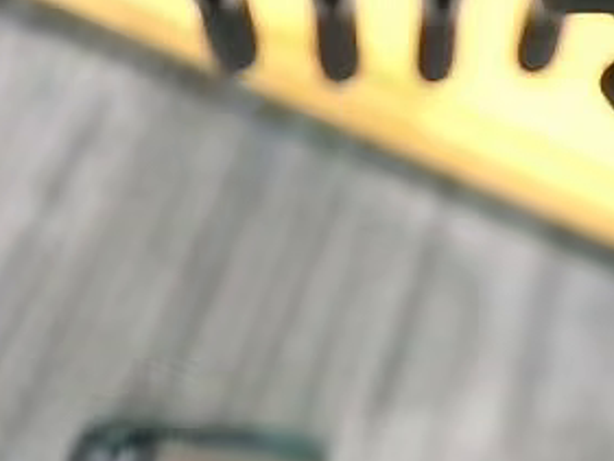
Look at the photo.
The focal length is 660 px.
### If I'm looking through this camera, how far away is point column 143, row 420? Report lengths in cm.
50.3 centimetres.

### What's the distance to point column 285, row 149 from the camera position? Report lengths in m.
0.558 metres.

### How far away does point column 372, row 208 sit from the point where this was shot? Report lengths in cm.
55.8 centimetres.

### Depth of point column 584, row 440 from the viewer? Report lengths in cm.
54.5 centimetres.

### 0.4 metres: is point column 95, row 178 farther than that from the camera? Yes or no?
Yes.

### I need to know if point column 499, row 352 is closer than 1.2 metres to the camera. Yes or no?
Yes.

